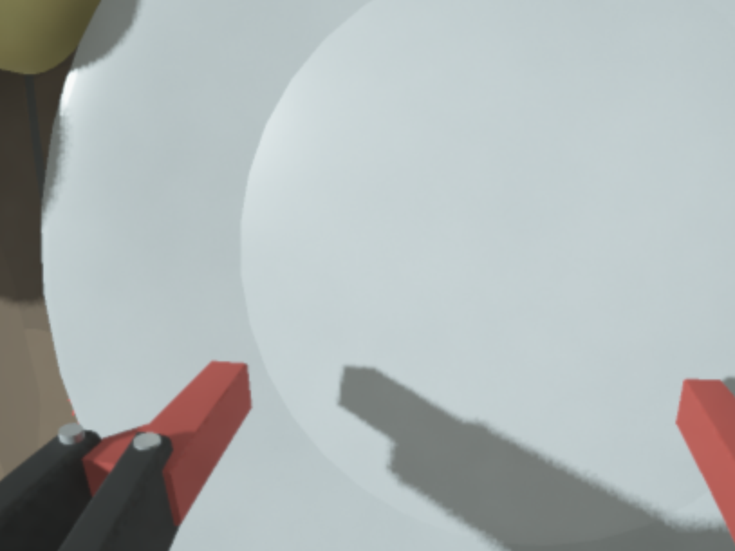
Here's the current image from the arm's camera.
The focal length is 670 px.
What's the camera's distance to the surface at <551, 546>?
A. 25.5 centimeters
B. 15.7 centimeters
B. 15.7 centimeters
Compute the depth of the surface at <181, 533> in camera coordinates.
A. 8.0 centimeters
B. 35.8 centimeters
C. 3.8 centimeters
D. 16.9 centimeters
D. 16.9 centimeters
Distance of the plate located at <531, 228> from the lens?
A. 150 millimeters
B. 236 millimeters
A. 150 millimeters
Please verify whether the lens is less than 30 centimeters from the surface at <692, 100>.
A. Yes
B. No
A. Yes
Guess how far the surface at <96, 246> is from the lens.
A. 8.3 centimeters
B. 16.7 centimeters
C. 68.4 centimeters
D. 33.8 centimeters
B. 16.7 centimeters
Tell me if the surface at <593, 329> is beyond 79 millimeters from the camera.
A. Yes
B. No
A. Yes
